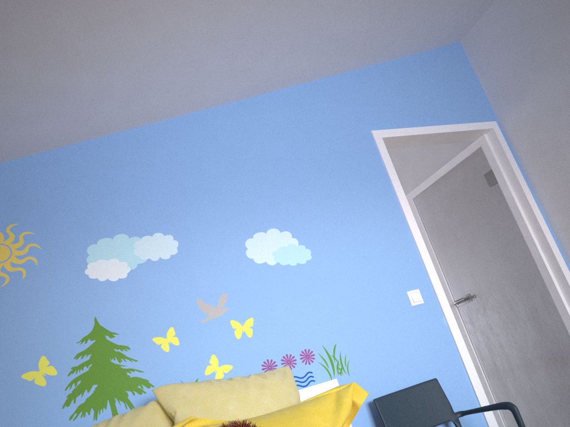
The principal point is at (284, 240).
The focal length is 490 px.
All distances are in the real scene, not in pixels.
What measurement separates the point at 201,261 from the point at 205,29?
1.02 meters

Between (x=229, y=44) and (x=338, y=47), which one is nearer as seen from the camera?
(x=229, y=44)

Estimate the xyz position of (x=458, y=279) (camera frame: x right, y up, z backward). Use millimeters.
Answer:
(1340, -304, -3798)

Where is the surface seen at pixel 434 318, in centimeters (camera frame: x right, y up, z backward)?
(80, -42, -263)

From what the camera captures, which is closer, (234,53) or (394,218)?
(234,53)

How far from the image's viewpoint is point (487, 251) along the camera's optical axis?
352 cm

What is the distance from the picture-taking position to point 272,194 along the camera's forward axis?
2.60 m

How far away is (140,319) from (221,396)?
0.57 metres

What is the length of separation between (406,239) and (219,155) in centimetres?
113

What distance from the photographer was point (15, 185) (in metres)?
2.18

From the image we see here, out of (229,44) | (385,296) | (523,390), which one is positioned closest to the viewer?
(229,44)

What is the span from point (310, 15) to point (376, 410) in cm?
192

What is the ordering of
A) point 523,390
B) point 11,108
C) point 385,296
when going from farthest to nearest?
point 523,390 → point 385,296 → point 11,108

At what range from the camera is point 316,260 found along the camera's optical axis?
2532 millimetres

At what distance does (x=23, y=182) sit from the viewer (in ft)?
7.21

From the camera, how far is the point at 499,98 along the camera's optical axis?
339 centimetres

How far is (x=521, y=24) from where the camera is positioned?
316 centimetres

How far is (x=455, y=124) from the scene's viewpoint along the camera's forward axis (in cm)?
326

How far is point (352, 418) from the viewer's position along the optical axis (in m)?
1.70

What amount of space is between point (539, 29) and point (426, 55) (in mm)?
707

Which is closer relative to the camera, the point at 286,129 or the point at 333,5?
the point at 333,5

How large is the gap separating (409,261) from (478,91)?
5.10 ft

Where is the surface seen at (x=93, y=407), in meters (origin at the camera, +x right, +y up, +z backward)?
(-0.76, -0.66, -1.95)
